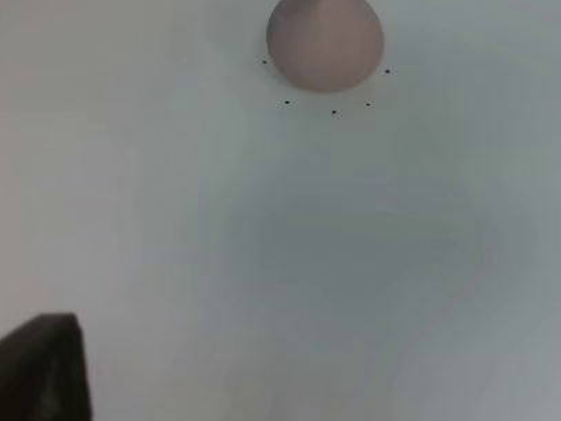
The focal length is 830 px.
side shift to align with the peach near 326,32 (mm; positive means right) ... -29
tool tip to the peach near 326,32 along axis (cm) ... 35
